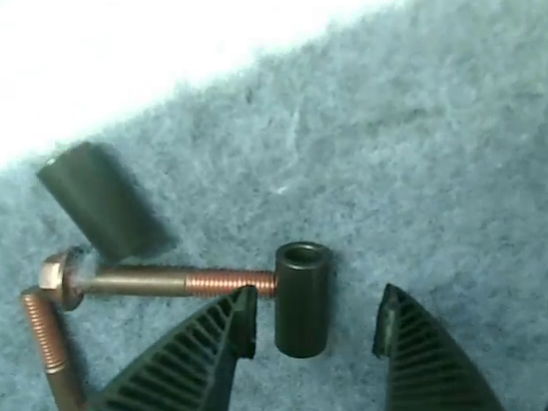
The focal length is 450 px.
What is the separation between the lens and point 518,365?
15.6cm

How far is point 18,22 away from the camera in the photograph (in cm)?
13.1

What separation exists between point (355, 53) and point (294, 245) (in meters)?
0.059

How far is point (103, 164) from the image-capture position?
134 millimetres

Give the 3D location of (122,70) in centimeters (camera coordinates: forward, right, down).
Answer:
(13.3, -4.3, -3.9)

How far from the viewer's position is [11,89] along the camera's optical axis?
138mm

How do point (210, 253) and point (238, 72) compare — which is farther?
point (210, 253)

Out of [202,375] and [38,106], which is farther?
[38,106]

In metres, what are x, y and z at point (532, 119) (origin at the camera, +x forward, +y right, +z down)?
(0.126, 0.073, -0.024)

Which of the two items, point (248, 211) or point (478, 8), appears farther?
point (248, 211)

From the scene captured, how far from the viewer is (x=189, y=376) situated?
0.093 meters

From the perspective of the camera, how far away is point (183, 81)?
0.132 m

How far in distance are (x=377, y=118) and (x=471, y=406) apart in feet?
0.260

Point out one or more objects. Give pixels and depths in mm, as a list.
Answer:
- dark sleeve (302,297): 137 mm
- copper bolt (160,282): 148 mm

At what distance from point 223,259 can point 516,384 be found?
11.4cm

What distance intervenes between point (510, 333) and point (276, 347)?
3.20 inches

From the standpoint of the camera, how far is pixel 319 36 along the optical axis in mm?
124

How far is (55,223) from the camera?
5.99 inches
